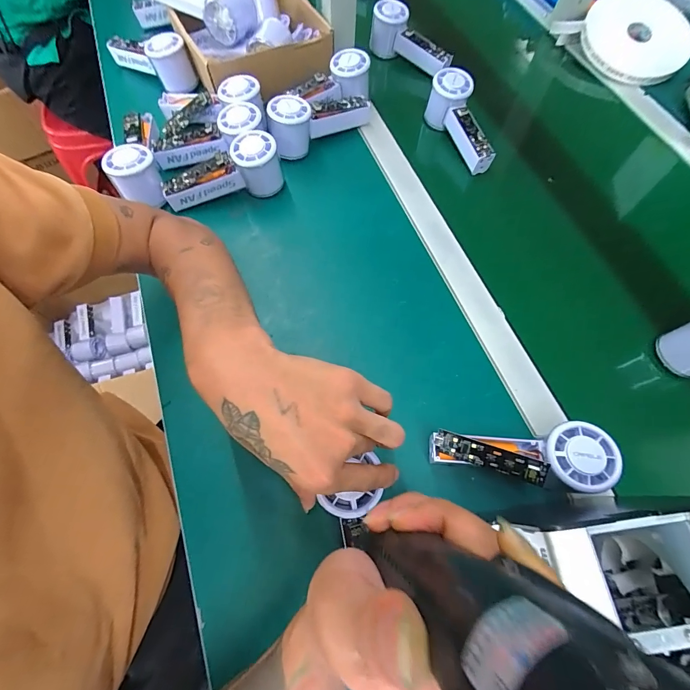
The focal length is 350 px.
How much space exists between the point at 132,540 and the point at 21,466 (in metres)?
0.145

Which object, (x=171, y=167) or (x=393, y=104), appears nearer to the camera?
(x=171, y=167)

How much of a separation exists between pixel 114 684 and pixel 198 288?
36.4 centimetres

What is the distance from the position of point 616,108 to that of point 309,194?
61.1cm

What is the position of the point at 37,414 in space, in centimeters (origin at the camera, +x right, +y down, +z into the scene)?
(-22.5, 5.1, 26.0)

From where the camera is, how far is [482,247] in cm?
64.2

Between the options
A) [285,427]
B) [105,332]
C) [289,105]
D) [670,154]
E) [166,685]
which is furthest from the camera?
[105,332]

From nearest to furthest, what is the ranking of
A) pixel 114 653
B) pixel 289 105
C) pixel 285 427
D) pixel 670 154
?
pixel 285 427
pixel 114 653
pixel 289 105
pixel 670 154

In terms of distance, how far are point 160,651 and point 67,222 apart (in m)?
0.417

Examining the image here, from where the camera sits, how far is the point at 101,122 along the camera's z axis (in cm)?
92.9

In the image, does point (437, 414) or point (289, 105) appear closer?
point (437, 414)

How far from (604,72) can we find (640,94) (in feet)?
0.246

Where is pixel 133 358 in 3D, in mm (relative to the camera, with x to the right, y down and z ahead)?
(-553, 36, 927)

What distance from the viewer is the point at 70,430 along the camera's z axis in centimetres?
28.6

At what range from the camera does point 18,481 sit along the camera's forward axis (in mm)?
254

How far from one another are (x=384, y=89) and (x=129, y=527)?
790 millimetres

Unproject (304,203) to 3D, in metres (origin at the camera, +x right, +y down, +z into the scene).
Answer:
(-0.055, -0.192, 0.481)

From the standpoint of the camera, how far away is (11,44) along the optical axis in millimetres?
825

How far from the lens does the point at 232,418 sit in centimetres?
22.0

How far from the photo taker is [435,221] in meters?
0.479

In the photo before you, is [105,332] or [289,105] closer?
[289,105]

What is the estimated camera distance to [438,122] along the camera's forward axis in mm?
539

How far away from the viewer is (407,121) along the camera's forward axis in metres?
0.678
